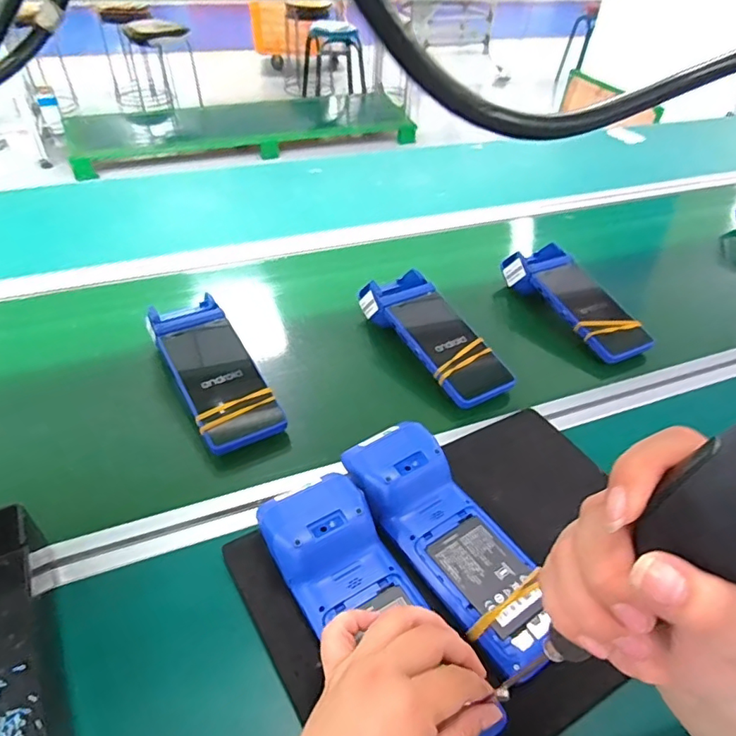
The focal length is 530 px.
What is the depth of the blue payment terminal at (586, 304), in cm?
70.8
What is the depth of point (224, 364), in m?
0.552
